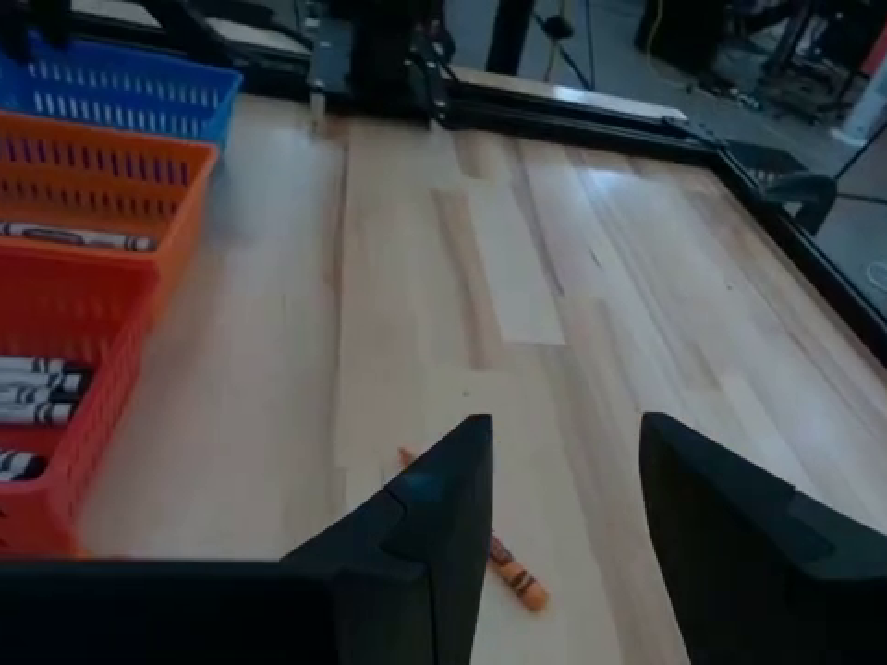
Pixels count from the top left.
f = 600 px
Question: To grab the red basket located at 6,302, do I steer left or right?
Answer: From what I can see, left.

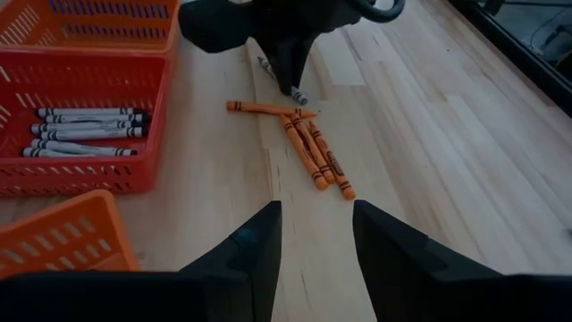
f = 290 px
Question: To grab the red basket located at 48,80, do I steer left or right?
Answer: From what I can see, left.

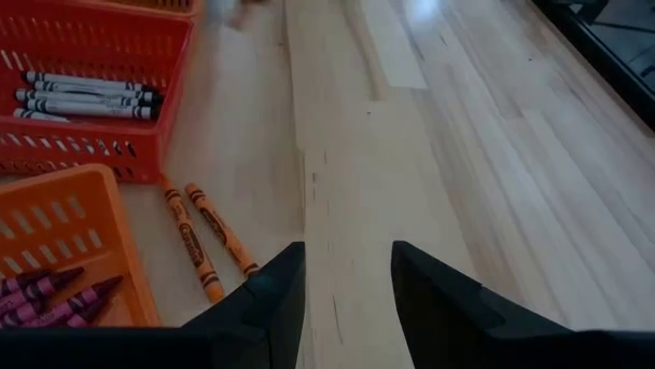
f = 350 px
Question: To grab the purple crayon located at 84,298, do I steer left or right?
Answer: From what I can see, left.

